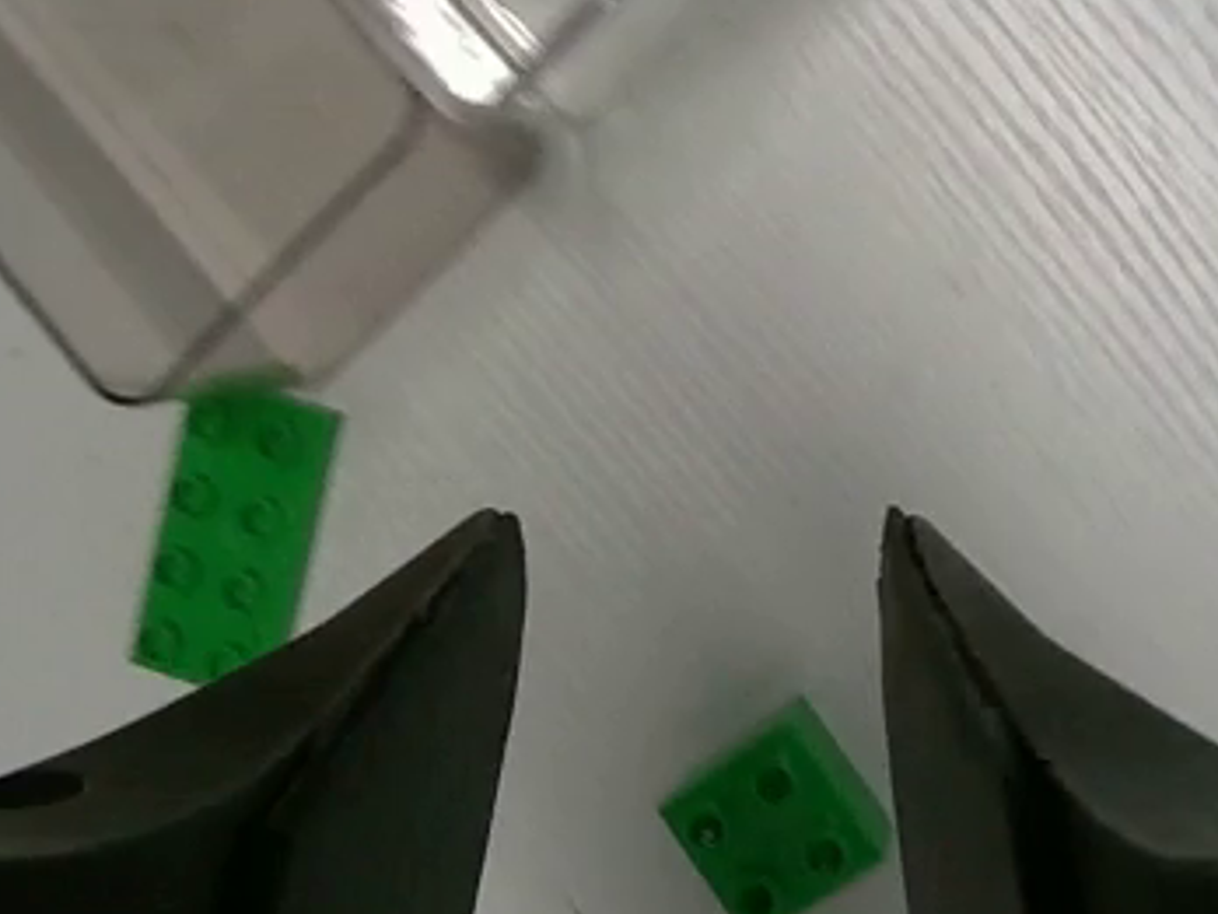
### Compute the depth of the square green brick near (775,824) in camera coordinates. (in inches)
Around 10.0in.

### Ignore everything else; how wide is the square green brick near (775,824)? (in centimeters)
Around 3.4cm.

